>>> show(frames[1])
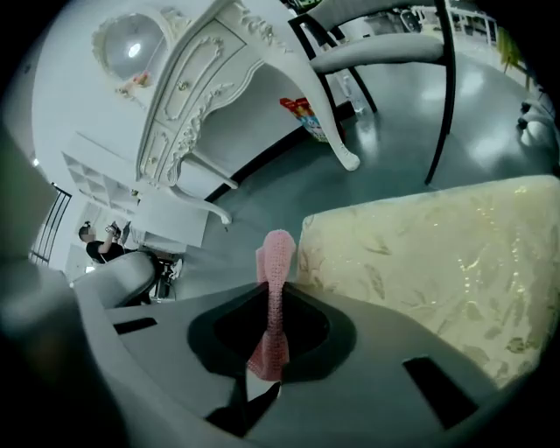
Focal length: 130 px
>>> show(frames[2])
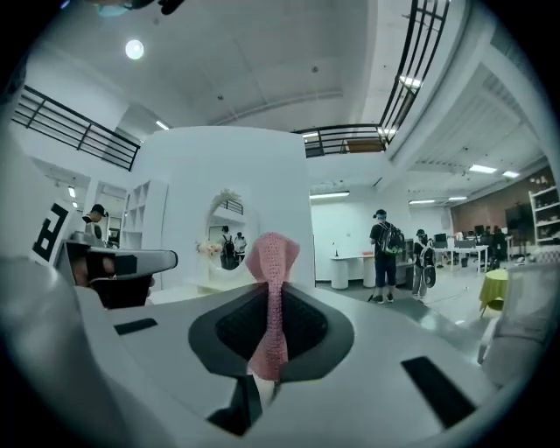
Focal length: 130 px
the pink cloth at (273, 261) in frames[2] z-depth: 0.10 meters.
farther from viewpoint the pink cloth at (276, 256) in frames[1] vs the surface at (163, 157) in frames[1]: The surface at (163, 157) in frames[1].
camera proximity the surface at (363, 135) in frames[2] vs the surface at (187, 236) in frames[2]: The surface at (187, 236) in frames[2].
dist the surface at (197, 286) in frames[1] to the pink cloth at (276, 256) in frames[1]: 1.42 meters.
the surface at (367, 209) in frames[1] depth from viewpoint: 0.09 meters.
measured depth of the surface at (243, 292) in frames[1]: 0.08 meters.
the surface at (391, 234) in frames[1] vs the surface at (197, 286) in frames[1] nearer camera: The surface at (391, 234) in frames[1].
